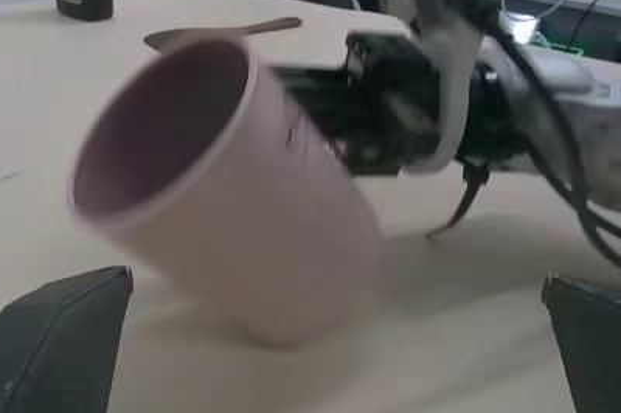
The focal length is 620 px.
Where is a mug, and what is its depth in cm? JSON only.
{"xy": [219, 193], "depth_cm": 18.9}
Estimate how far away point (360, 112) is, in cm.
27.6
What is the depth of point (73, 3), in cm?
68.4
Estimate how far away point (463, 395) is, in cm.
24.6
